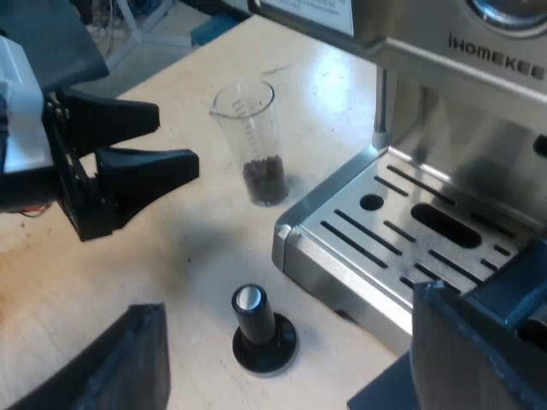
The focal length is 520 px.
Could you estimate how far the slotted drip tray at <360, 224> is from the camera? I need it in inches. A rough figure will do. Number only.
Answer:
16
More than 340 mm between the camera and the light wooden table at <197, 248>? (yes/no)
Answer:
Yes
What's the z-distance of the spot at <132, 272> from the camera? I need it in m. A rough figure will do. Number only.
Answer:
0.48
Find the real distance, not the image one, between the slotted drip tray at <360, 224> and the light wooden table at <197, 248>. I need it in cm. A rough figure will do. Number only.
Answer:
16
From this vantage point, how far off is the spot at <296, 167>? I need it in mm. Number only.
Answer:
535
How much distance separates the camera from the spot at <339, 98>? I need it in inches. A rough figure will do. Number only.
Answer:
24
